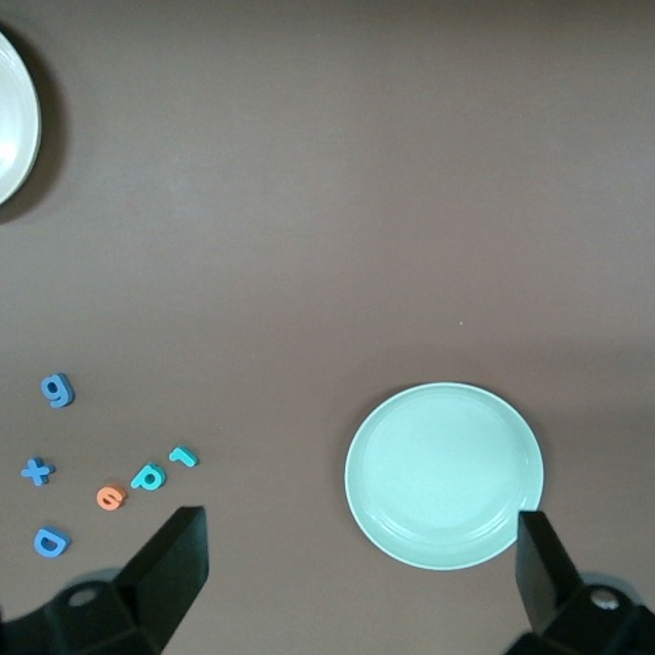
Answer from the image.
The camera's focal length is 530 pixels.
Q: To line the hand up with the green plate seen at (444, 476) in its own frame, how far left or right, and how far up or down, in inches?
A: Right 2.3in, down 5.4in.
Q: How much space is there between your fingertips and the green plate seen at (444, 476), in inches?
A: 15.7in.
